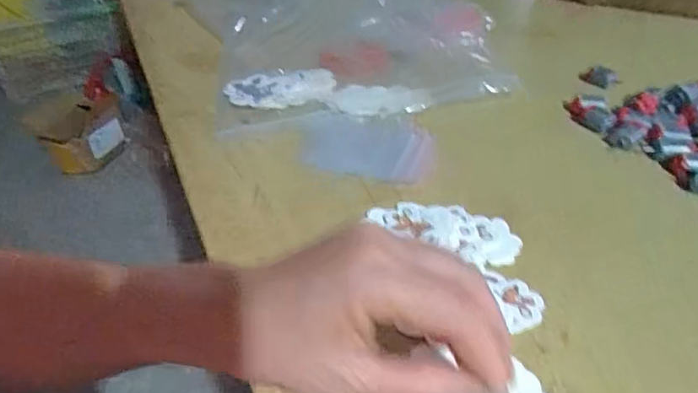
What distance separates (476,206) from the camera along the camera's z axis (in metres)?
0.39

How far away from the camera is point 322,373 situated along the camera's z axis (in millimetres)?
203

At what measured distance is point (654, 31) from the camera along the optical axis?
64.4 cm

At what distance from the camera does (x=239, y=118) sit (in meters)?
0.51

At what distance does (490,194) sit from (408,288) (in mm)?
221

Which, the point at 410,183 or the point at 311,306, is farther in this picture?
the point at 410,183

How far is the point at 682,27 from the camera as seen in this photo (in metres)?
0.67

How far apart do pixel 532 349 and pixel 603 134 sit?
0.25 metres

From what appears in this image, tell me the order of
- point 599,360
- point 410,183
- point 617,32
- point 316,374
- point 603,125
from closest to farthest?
point 316,374
point 599,360
point 410,183
point 603,125
point 617,32

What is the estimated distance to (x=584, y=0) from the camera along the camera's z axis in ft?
2.46

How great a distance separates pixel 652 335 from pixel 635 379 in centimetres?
3.6

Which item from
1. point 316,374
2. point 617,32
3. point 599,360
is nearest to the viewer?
point 316,374

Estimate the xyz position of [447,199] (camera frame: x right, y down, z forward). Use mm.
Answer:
(76, 2, 397)

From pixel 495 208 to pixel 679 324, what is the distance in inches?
5.38

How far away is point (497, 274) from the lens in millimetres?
340

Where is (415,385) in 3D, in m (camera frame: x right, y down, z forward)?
(0.027, 0.076, 0.206)

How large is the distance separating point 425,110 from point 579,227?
7.34 inches

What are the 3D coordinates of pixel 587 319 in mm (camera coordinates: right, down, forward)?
(146, 75, 316)

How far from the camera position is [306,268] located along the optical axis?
0.22 m

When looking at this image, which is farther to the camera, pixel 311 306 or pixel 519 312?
pixel 519 312

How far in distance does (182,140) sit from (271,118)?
87 mm

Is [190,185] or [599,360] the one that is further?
[190,185]

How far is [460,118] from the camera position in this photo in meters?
0.49
